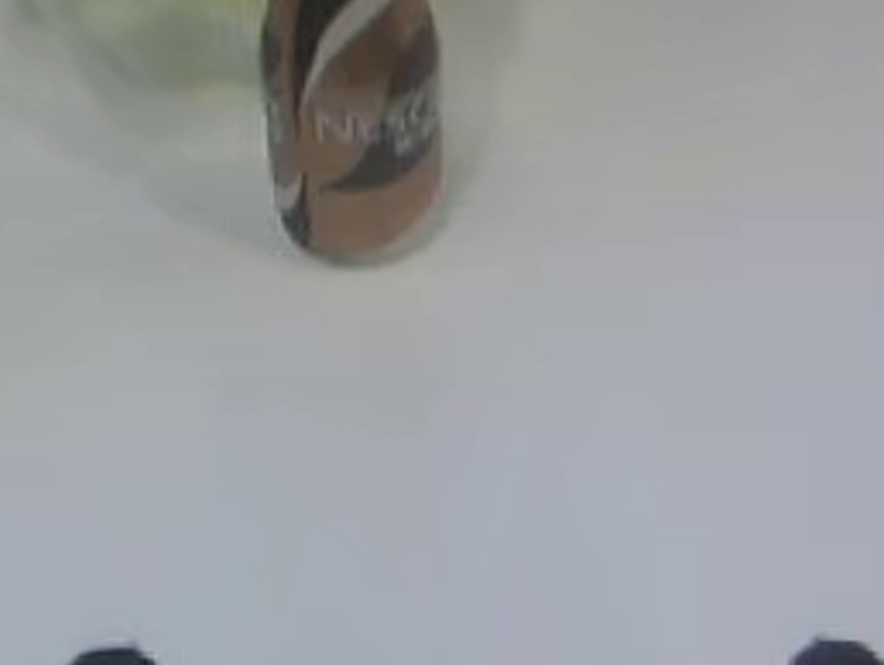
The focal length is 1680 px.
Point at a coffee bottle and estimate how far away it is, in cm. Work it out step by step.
Position in the image: (347, 35)
Edge pixels: (270, 14), (427, 8)
Span in pixels = sqrt((427 - 270)^2 + (14 - 8)^2) = 157 px
True span ≈ 4.7 cm
Depth = focal length * true span / span in pixels = 1680 * 4.7 / 157 = 50.3 cm
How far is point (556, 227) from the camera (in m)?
0.577
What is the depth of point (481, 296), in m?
0.553
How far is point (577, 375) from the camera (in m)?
0.527
